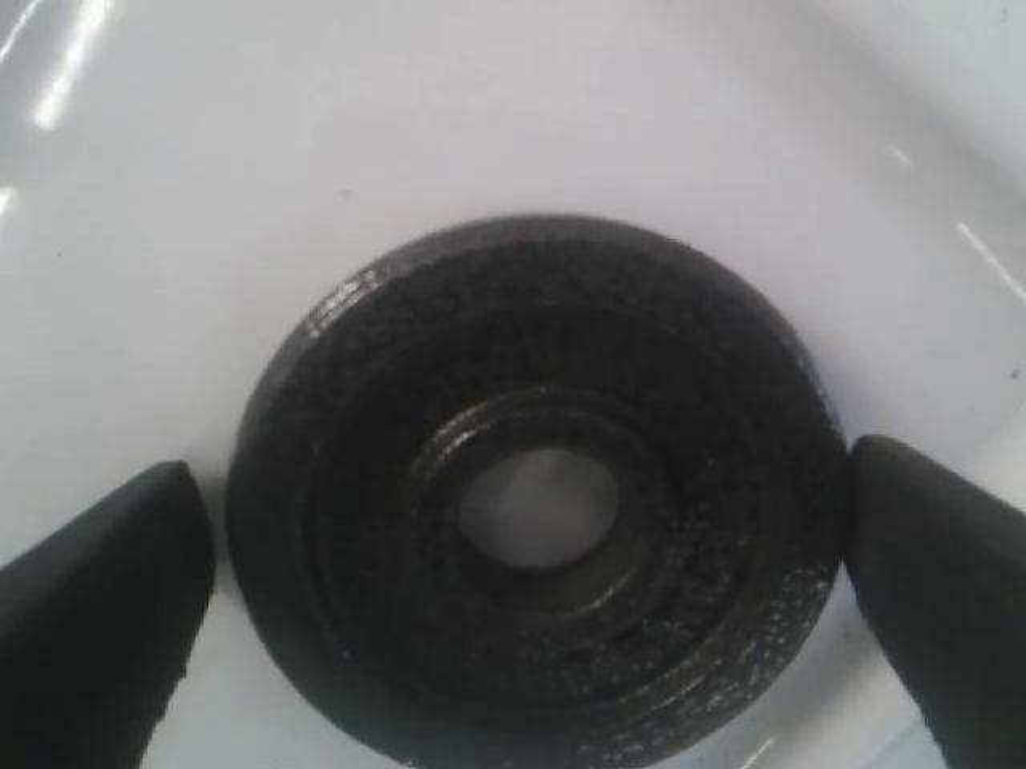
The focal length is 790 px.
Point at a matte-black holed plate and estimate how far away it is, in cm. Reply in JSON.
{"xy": [369, 481], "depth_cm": 10.2}
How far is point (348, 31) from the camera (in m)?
0.106
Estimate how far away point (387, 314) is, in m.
0.098
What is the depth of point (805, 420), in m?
0.104
